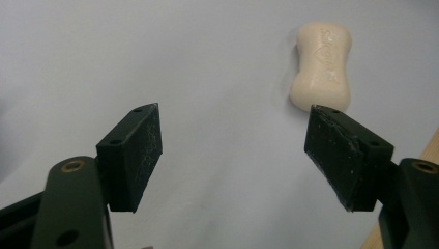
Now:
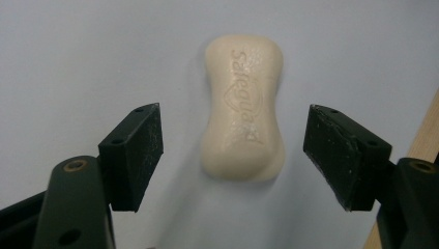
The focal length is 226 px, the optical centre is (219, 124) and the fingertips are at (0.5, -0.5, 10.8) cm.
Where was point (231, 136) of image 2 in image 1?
[318, 76]
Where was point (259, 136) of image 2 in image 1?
[337, 79]
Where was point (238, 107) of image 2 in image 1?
[323, 60]
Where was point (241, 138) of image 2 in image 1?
[325, 78]
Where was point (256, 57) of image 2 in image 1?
[337, 34]
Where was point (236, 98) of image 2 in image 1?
[322, 55]
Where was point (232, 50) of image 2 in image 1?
[321, 28]
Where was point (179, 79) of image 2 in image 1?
[274, 49]
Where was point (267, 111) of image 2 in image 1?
[342, 67]
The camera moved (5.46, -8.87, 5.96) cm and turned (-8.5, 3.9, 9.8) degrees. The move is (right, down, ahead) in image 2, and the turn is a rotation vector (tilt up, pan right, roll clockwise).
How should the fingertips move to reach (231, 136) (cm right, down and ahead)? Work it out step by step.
In image 1: (318, 76)
Lens distortion: small
Without the rotation = (318, 76) rotated by (8.5, -3.9, -9.8) degrees = (292, 26)
Parallax in y = 26 - 136 = -110 px
Pixels from centre = 26 - 124 = -98 px
Depth = (focal length * move down - pixels from centre * move ahead) / parallax = (226 * (-8.87) - (-98) * 5.96) / (-110) = (-2004.62 - (-584.08)) / (-110) = -1420.54 / (-110) = 12.9 cm
Right of the camera = (x - centre x) * depth / focal length = (231 - 219) * 12.9 / 226 = 0.7 cm
Down from the camera = (y - centre y) * depth / focal length = (136 - 124) * 12.9 / 226 = 0.7 cm
From the fingertips = (right, down, depth) - fingertips = (0.7, 0.7, 12.9) - (0.5, -0.5, 10.8) = (0.2, 1.2, 2.1) cm
If I closed now, would that point be between the fingertips? no
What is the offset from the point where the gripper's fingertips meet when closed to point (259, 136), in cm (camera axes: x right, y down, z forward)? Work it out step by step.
In image 1: (337, 79)
Lens distortion: small
Without the rotation = (337, 79) rotated by (8.5, -3.9, -9.8) degrees = (311, 26)
Parallax in y = 26 - 136 = -110 px
Pixels from centre = 26 - 124 = -98 px
Depth = (focal length * move down - pixels from centre * move ahead) / parallax = (226 * (-8.87) - (-98) * 5.96) / (-110) = (-2004.62 - (-584.08)) / (-110) = -1420.54 / (-110) = 12.9 cm
Right of the camera = (x - centre x) * depth / focal length = (259 - 219) * 12.9 / 226 = 2.3 cm
Down from the camera = (y - centre y) * depth / focal length = (136 - 124) * 12.9 / 226 = 0.7 cm
From the fingertips = (right, down, depth) - fingertips = (2.3, 0.7, 12.9) - (0.5, -0.5, 10.8) = (1.8, 1.2, 2.1) cm
If I closed now, would that point be between the fingertips? no
